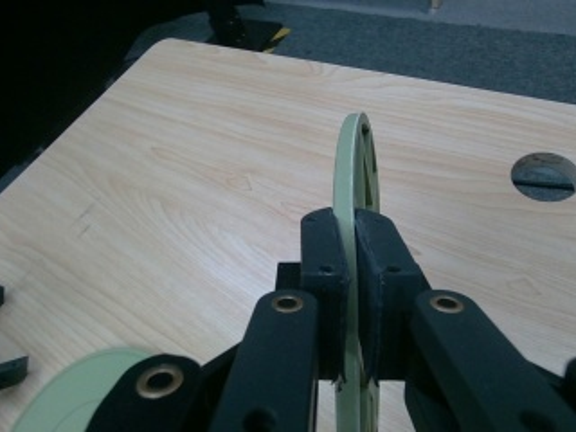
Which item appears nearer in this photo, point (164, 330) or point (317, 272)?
point (317, 272)

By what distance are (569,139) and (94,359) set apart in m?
0.43

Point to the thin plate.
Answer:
(351,170)

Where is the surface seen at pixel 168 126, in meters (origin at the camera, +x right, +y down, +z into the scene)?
(-0.142, -0.106, 0.474)

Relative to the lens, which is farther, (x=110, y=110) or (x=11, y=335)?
(x=110, y=110)

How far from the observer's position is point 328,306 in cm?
7.9

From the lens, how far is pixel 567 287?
0.25 m

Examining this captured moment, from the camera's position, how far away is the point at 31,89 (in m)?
1.28

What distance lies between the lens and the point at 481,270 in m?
0.28

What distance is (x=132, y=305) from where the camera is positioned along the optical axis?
35.2 cm

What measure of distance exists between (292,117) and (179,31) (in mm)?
1426

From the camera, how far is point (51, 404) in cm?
31.2

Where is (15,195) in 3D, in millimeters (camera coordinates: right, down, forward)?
(-329, -25, 489)

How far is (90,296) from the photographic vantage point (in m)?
0.37

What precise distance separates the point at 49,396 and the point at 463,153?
0.39 metres

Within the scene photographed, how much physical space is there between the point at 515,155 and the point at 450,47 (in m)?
1.09

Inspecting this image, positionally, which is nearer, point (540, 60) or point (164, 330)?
point (164, 330)

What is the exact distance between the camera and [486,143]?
33.2cm
